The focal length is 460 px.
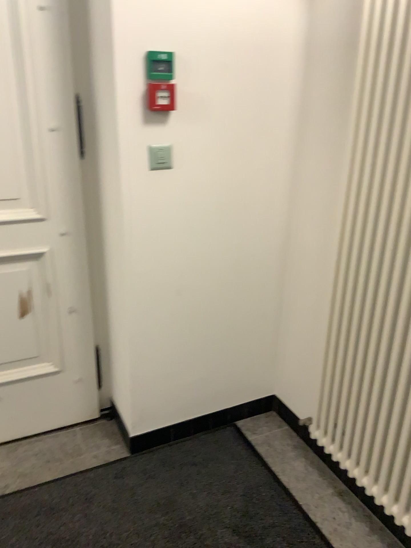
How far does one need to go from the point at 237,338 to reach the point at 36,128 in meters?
1.22

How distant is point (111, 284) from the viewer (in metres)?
1.97

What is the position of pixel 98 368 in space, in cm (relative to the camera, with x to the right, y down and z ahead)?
(-52, 49, 222)

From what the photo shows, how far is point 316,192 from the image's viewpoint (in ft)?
5.98

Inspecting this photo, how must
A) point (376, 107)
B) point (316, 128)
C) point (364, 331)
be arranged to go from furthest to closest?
point (316, 128) → point (364, 331) → point (376, 107)

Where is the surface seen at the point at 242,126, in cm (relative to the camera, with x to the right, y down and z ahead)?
(14, -55, 178)

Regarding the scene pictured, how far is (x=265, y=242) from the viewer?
2.01 metres

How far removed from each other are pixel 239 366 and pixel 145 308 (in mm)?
603

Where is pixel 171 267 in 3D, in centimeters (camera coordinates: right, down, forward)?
(-13, 0, 184)

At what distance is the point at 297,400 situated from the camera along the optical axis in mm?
2117

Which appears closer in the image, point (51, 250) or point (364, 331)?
point (364, 331)

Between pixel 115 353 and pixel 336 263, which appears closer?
pixel 336 263

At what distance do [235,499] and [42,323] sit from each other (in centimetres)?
108

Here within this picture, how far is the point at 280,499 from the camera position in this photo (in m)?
1.80

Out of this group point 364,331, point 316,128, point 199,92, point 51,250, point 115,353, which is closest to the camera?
point 364,331

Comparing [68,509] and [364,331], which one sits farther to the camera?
[68,509]

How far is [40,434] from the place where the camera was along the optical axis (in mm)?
2135

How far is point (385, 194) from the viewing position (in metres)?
1.38

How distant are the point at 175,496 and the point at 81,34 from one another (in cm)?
181

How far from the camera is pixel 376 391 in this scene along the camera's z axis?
1518 millimetres

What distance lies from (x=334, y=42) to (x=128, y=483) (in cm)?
186

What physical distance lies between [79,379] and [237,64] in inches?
60.0

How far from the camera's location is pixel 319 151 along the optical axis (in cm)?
178
